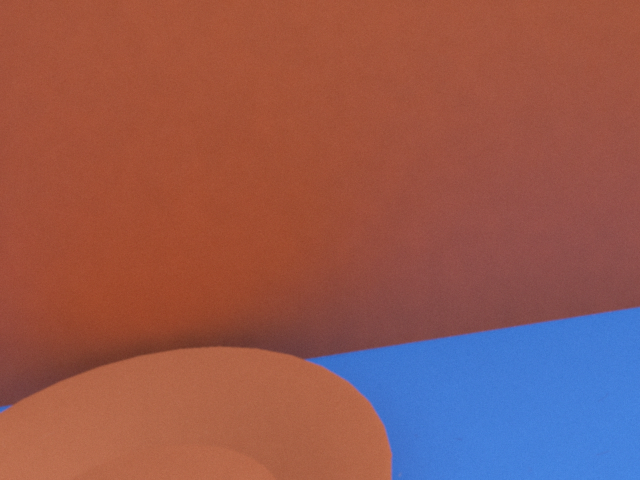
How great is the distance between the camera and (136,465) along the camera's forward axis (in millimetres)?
661

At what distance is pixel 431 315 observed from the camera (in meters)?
0.69

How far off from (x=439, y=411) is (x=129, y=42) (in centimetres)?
17.2

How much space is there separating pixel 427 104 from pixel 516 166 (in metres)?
0.04

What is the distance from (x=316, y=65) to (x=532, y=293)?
12.3cm

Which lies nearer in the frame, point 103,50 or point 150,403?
point 103,50

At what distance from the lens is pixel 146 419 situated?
67.6cm

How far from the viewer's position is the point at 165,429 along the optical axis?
671 mm

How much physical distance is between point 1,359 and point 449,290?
179 millimetres

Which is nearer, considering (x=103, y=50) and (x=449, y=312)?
(x=103, y=50)

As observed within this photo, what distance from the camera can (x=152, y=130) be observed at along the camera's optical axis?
0.65 m

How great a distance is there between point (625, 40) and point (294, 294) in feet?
0.52

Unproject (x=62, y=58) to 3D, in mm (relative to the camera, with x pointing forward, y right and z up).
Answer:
(637, -91, 64)

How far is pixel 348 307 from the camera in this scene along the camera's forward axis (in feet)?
2.25

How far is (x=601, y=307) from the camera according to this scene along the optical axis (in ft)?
2.23

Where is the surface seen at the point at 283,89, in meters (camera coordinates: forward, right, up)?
(0.638, -0.013, 0.053)

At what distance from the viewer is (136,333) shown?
2.294 ft

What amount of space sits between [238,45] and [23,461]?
174mm

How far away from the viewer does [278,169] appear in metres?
0.66

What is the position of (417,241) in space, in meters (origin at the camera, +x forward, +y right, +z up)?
(0.669, 0.036, -0.001)
